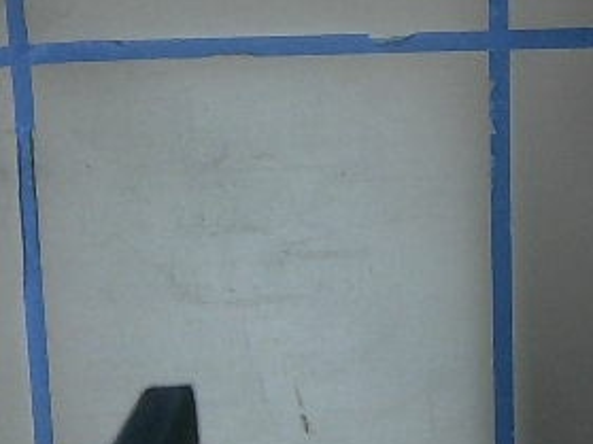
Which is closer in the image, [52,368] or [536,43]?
[536,43]

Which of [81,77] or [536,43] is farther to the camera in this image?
[81,77]

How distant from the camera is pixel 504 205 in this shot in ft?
1.593

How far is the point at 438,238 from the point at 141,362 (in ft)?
0.545

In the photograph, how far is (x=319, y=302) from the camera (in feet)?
1.671

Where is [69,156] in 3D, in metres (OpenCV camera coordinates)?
(-0.113, -0.034, 0.518)

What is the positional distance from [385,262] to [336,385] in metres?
0.069

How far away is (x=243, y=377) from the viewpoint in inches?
20.57

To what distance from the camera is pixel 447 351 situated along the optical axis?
50.2cm

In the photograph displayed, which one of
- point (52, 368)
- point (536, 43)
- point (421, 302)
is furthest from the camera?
point (52, 368)

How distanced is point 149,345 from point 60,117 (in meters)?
0.124

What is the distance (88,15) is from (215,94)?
0.074m

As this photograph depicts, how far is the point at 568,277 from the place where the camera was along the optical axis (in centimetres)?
48.6

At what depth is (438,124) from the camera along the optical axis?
1.589 ft

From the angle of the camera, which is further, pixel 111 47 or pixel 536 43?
pixel 111 47

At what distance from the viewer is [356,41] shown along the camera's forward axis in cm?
48.5

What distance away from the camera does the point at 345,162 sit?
19.51 inches

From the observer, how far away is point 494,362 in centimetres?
49.9

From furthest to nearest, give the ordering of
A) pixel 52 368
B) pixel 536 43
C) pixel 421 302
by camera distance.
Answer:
pixel 52 368 > pixel 421 302 > pixel 536 43

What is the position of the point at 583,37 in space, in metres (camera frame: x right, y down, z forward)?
(0.138, -0.089, 0.466)

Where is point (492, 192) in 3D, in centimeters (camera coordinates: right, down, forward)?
(9.6, -1.4, 48.5)

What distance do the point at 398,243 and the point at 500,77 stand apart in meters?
0.097

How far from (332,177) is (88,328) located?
5.87 inches
